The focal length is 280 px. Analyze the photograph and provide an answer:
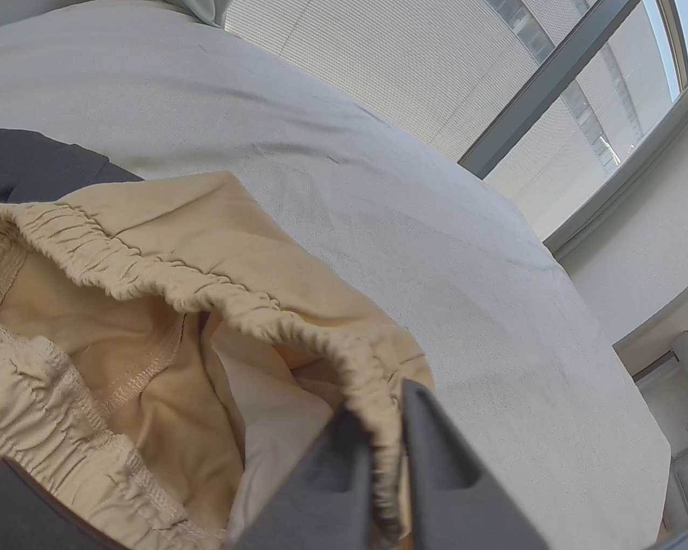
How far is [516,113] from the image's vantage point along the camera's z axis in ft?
3.47

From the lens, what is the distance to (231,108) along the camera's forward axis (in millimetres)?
369

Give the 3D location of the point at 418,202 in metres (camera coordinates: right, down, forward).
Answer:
(0.148, -0.145, 0.536)

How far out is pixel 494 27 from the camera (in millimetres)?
793

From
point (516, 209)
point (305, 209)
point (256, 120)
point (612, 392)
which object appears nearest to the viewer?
point (305, 209)

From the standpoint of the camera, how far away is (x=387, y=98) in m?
1.04

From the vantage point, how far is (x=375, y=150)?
23.92 inches

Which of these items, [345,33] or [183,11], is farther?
[345,33]

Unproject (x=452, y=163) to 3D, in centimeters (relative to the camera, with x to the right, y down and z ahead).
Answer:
(45.5, -47.3, 107.5)

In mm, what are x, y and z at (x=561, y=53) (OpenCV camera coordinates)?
(1006, -1036, 822)

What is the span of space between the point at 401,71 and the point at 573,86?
36.01 inches

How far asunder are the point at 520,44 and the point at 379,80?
2.299 ft

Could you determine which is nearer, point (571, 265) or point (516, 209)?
point (516, 209)

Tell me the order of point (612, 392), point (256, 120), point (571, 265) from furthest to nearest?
point (571, 265) > point (612, 392) > point (256, 120)

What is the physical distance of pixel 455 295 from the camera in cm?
38.3

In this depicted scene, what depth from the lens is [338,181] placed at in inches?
16.12

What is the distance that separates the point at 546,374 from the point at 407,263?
0.989ft

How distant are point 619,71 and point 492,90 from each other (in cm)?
84.0

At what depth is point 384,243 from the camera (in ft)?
1.21

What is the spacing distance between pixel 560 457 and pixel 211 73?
81.1 cm

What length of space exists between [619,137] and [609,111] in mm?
284

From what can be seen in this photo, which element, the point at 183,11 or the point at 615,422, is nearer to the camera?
the point at 615,422

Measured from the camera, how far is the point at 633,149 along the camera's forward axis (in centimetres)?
119.3
